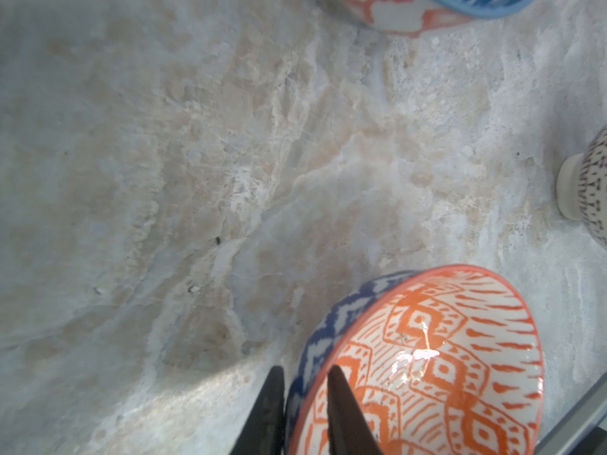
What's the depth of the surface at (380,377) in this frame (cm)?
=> 13.6
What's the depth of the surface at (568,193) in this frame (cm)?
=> 18.8
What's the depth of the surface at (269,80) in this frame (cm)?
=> 11.6
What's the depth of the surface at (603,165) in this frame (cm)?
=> 15.5
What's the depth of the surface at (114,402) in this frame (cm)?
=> 10.0
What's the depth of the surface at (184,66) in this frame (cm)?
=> 10.4
